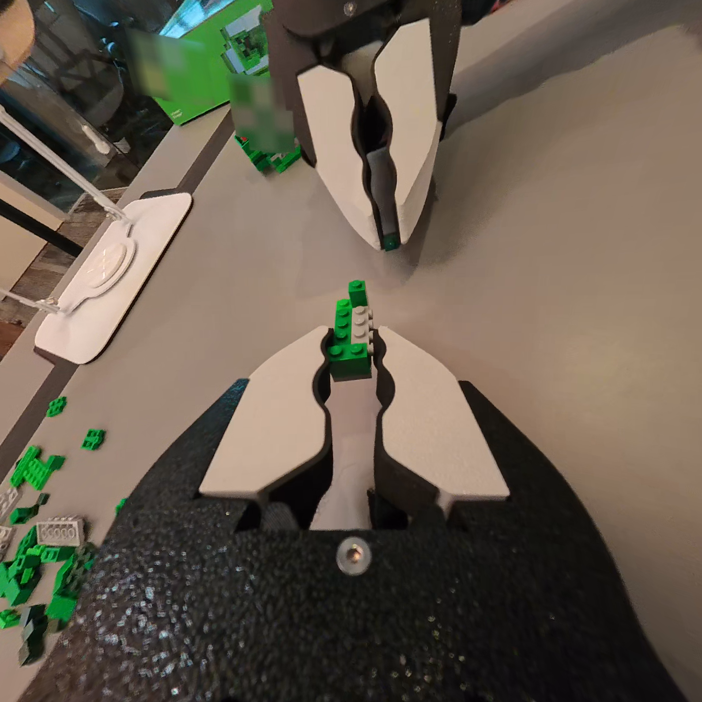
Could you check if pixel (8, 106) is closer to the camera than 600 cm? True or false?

True.

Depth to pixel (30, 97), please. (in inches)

97 in.

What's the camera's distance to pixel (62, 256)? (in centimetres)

242 cm.

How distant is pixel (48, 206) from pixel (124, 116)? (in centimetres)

121 cm.

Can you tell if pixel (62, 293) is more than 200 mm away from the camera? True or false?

True.

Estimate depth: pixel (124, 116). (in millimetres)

2223 mm.

